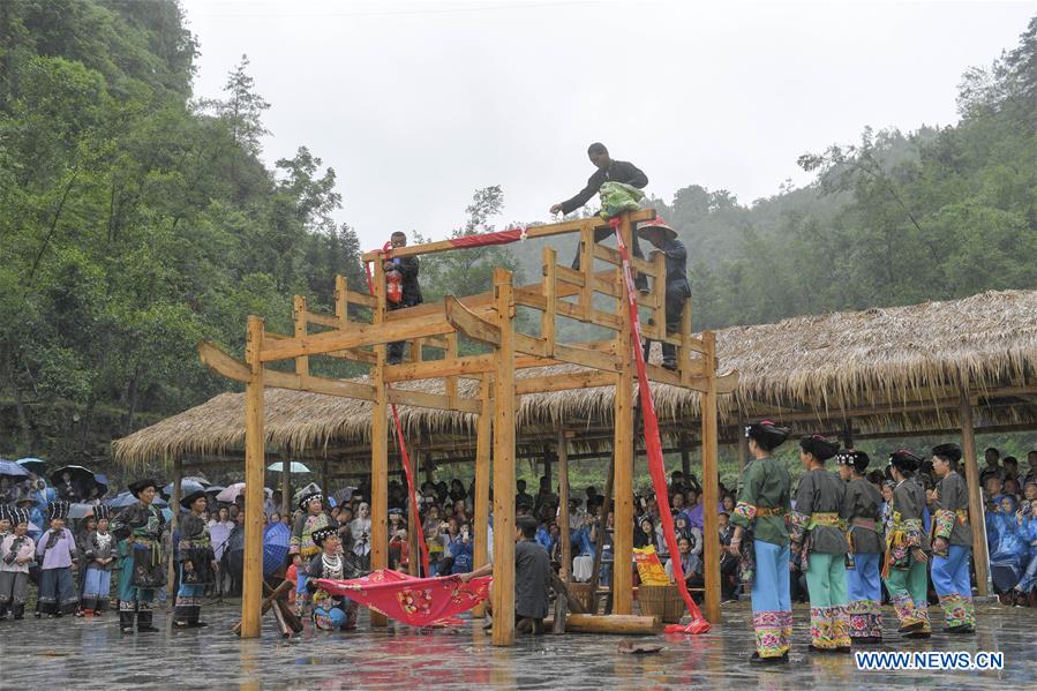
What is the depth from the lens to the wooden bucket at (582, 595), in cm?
1096.9
